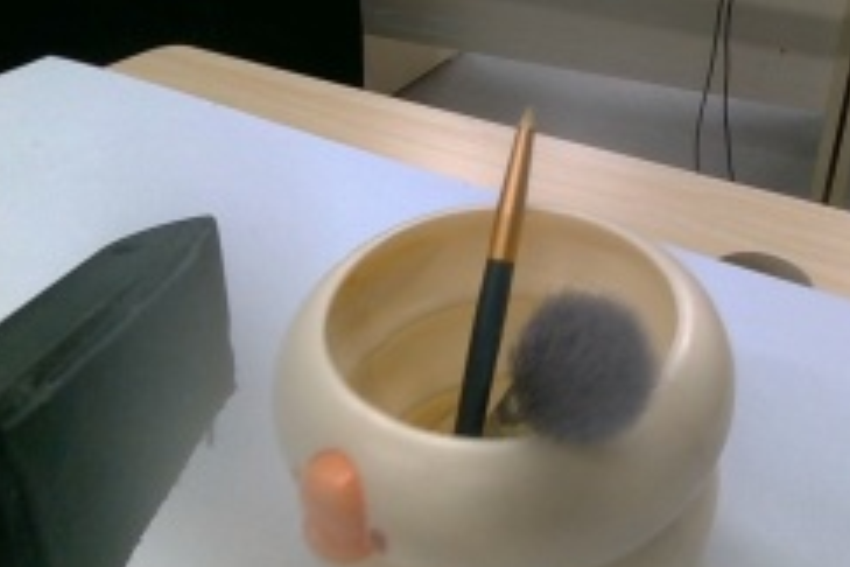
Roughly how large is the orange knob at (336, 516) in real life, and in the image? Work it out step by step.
True size ≈ 2.0 cm
Edges: (315, 458), (353, 560)
Size in the image = √((353 - 315)² + (560 - 458)²) = 109 px
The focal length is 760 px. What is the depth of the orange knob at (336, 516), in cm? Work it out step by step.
Depth = focal length · true size / size in the image = 760 · 2.0 / 109 = 13.9 cm
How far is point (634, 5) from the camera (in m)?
1.448
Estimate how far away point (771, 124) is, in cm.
153.3
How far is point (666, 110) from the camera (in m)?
1.821
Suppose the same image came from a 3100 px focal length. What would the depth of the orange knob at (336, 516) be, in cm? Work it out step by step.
Depth = focal length · true size / size in the image = 3100 · 2.0 / 109 = 56.9 cm
